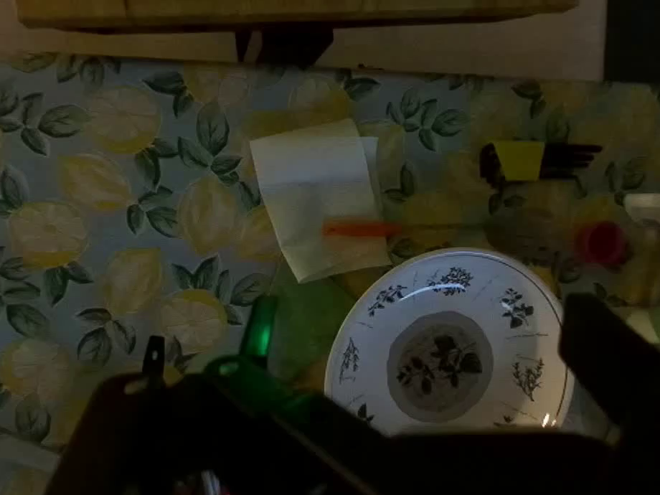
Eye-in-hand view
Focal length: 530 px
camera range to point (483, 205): 69 centimetres
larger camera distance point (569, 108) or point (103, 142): point (569, 108)
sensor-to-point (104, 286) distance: 59 centimetres
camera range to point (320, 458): 8 centimetres
